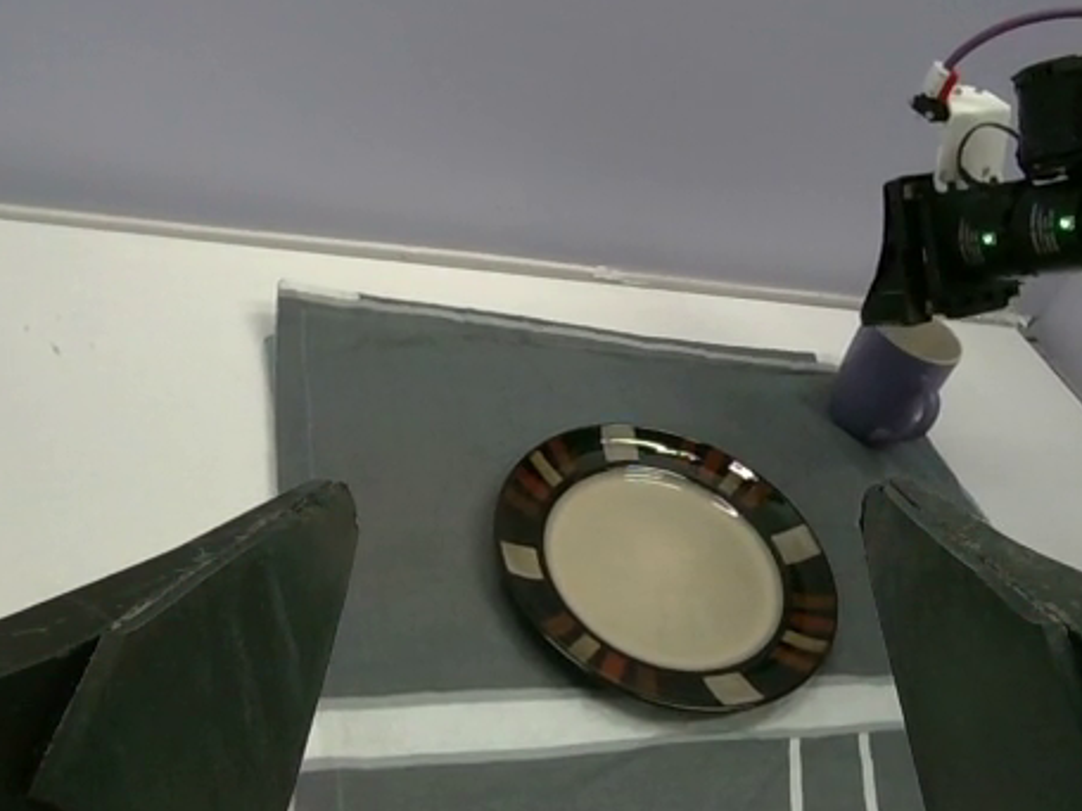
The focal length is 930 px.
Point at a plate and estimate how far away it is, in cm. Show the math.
Position in the image: (667, 565)
Endpoints: (498, 496), (833, 637)
Apparent size = √((833 - 498)² + (637 - 496)²) = 363 px
True size ≈ 22.1 cm
Depth = focal length · true size / apparent size = 930 · 22.1 / 363 = 56.6 cm
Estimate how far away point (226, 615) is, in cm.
10.6
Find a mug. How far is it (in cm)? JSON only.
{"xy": [893, 382], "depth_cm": 71.8}
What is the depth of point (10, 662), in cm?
7.6
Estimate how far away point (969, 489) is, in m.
0.767
